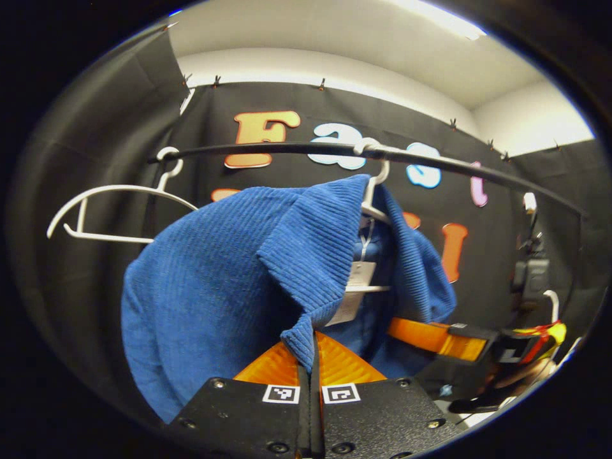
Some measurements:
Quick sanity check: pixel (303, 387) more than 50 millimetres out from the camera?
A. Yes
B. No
A.
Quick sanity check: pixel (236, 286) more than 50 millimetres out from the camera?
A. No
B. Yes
B.
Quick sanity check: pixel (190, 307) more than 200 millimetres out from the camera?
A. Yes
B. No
B.
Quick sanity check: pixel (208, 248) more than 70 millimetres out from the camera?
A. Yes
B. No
A.
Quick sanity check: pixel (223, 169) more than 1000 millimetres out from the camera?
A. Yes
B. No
B.
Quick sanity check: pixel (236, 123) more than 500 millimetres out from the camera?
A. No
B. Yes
B.
